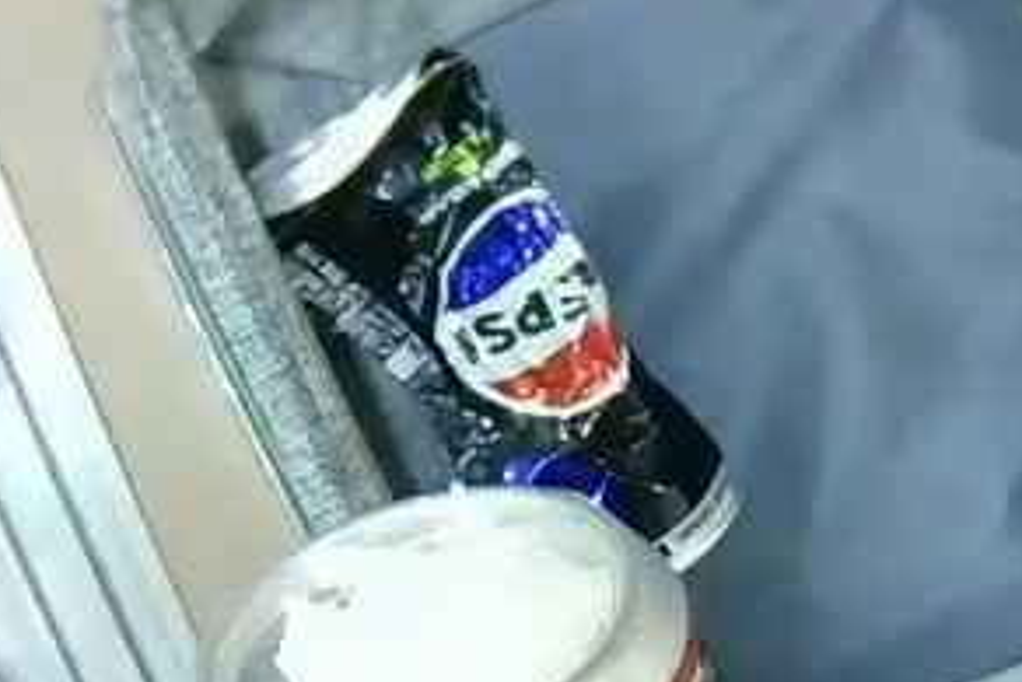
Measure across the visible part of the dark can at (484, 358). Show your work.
Physical size: about 4.6 cm
Edge pixels: (420, 400), (599, 285)
Size in pixels = sqrt((599 - 420)^2 + (400 - 285)^2) = 213 px
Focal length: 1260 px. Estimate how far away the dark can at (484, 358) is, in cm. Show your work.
Distance from the camera = focal length * physical size / size in pixels = 1260 * 4.6 / 213 = 27.2 cm
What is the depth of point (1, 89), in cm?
31.4
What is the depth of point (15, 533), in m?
0.486
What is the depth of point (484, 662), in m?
0.113
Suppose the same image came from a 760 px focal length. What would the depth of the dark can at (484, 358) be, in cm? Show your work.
Distance from the camera = focal length * physical size / size in pixels = 760 * 4.6 / 213 = 16.4 cm
